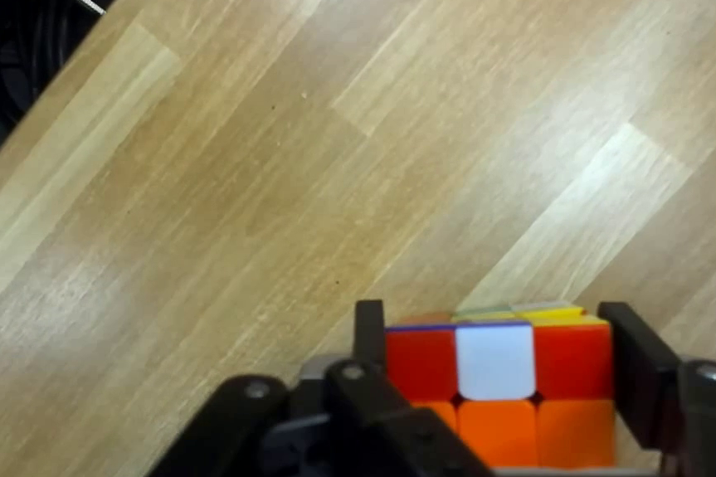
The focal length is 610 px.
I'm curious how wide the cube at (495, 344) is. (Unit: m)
0.019
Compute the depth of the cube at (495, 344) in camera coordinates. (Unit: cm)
14.8
